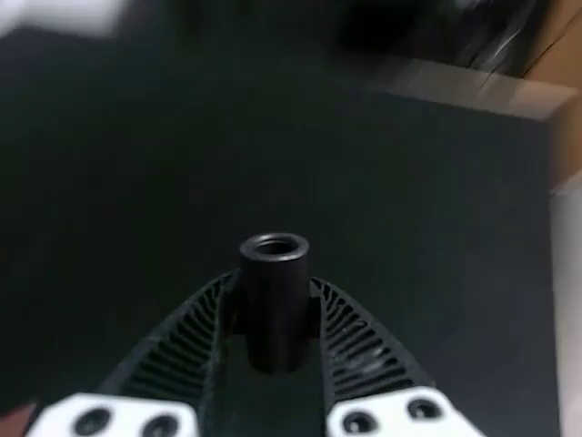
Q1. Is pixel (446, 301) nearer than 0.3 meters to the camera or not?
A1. yes

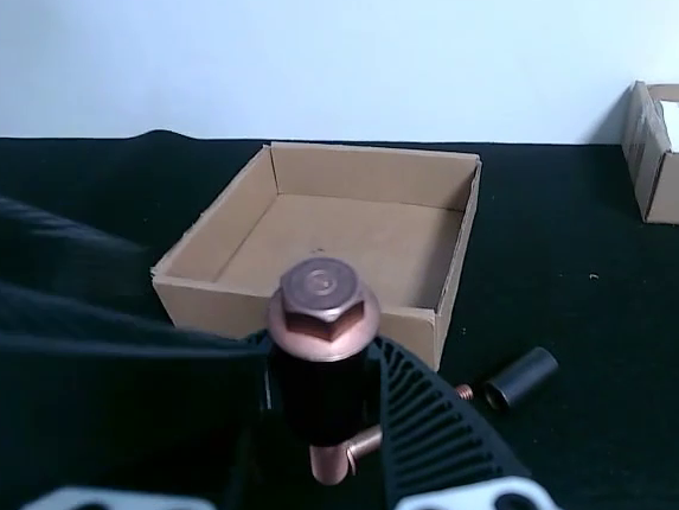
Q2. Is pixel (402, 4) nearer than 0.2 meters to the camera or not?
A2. no

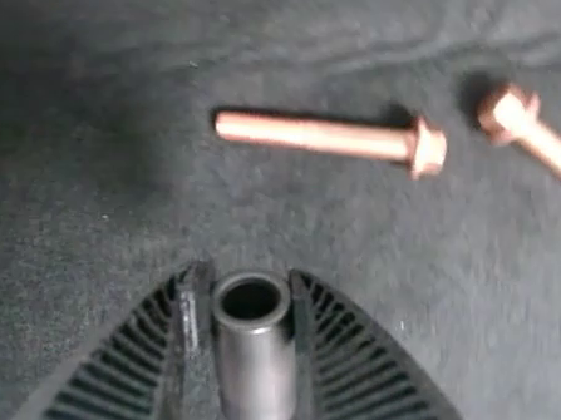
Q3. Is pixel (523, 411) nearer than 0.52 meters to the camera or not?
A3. yes

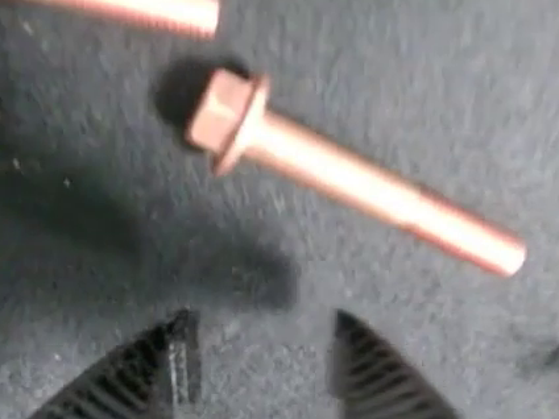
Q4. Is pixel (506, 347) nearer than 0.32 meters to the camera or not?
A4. yes

